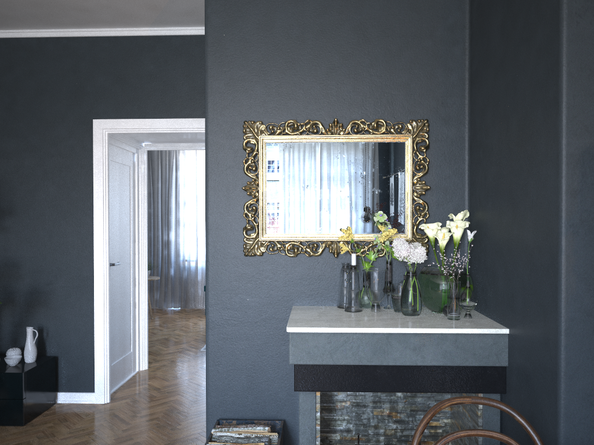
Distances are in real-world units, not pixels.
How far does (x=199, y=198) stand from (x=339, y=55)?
240 inches

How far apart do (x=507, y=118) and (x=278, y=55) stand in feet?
4.34

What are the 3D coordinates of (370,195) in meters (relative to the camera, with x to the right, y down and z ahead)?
(0.42, -0.20, 2.90)

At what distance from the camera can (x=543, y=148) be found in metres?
1.95

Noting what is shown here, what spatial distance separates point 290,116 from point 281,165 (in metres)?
0.29

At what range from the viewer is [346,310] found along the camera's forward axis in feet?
8.99

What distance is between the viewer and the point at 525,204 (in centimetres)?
211

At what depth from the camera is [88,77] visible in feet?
13.5

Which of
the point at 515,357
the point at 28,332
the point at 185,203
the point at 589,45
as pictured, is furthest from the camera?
the point at 185,203

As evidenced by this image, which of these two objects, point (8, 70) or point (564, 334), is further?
point (8, 70)

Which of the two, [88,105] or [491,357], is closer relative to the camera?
[491,357]

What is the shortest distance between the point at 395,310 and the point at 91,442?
2.21 meters

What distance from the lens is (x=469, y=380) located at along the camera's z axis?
7.66ft

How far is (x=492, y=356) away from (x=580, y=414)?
0.52 m

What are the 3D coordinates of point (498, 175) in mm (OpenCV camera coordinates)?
(952, -259, 2428)

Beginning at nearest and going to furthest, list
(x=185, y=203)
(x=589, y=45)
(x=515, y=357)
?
(x=589, y=45) < (x=515, y=357) < (x=185, y=203)

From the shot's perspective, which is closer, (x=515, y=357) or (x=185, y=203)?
(x=515, y=357)

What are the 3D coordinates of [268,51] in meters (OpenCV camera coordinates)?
(-0.16, -1.02, 2.93)

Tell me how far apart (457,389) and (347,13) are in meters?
2.08

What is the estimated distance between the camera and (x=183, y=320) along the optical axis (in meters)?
7.65

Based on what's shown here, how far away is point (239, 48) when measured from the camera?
9.65 ft

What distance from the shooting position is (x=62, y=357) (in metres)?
4.17

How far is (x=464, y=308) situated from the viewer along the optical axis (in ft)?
8.34
